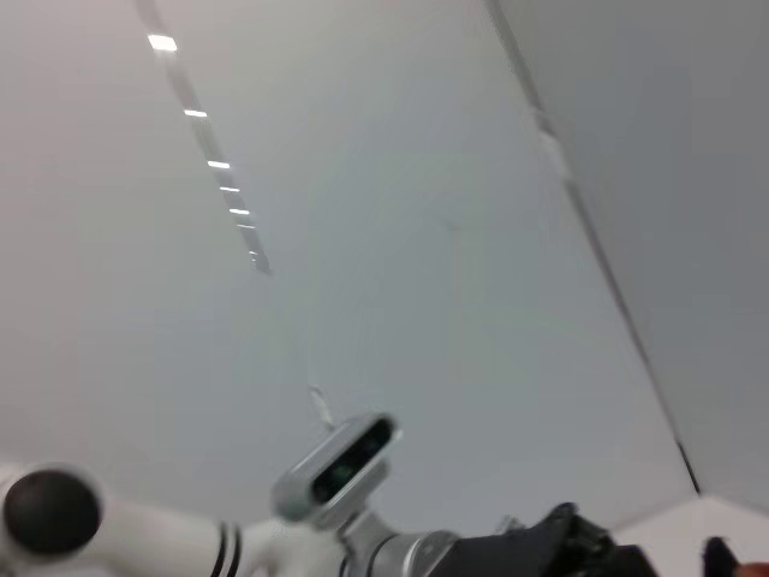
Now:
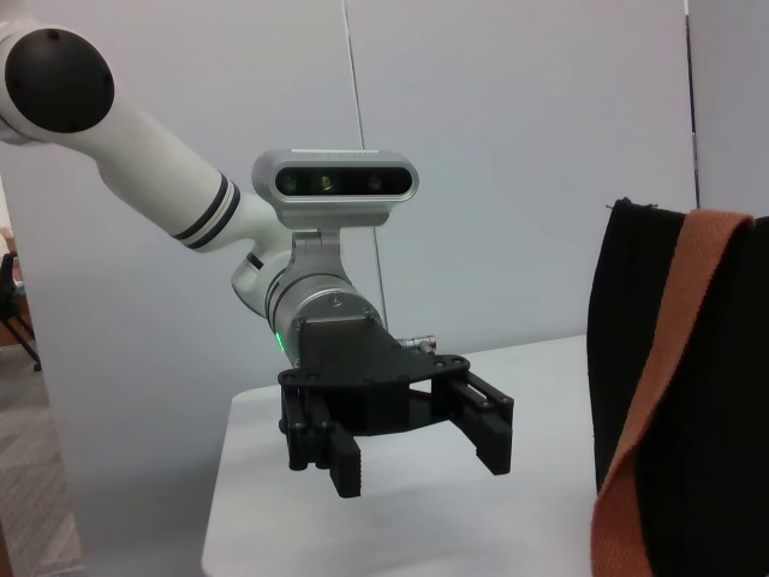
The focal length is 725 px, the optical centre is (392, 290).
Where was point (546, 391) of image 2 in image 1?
out of view
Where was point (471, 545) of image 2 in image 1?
out of view
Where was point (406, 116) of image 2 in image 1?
[360, 380]
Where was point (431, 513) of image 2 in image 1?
out of view
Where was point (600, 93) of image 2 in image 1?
[532, 313]
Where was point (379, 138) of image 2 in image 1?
[339, 407]
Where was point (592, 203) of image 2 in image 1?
[556, 413]
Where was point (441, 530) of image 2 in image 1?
out of view
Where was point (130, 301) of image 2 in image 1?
out of view
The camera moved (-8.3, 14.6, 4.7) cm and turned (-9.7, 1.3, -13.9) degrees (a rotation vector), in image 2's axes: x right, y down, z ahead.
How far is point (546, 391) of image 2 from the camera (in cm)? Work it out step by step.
Match in image 1: out of view, so can't triangulate
Depth ≈ 70.4 cm
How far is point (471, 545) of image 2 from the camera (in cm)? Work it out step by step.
Match in image 1: out of view, so can't triangulate
Depth ≈ 44.4 cm
